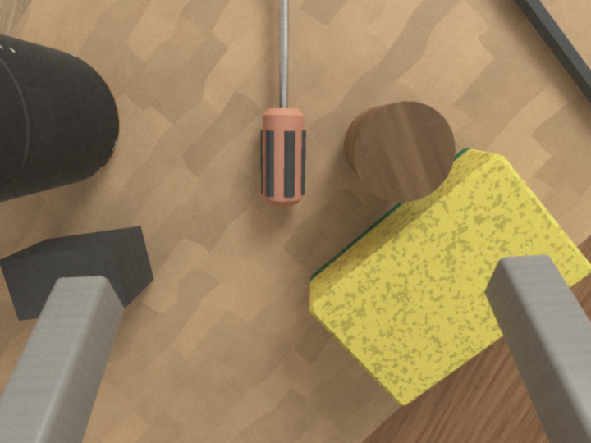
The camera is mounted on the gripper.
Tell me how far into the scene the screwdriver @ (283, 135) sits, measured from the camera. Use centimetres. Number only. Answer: 19.2
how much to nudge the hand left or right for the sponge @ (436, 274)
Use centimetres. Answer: right by 6.1
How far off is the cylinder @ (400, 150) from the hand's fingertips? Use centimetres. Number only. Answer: 7.4
